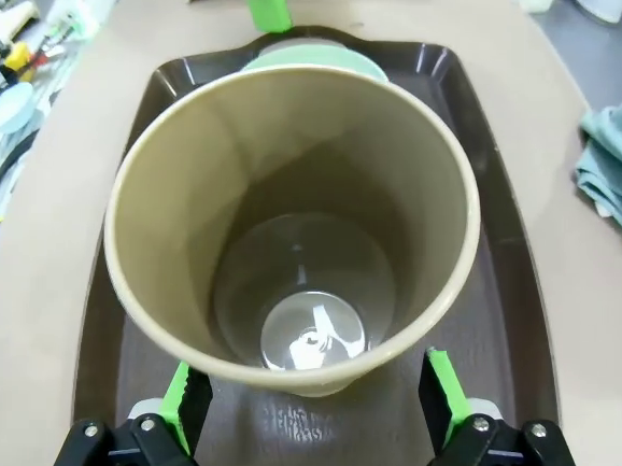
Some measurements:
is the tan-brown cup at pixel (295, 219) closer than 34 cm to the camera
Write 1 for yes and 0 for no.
1
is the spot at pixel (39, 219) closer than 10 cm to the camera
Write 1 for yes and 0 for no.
0
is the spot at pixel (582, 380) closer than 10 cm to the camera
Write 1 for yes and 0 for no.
0
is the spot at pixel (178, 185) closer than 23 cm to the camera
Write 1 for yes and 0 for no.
1
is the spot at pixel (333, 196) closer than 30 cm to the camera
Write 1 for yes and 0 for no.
1
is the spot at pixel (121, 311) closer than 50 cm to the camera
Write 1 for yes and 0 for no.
1
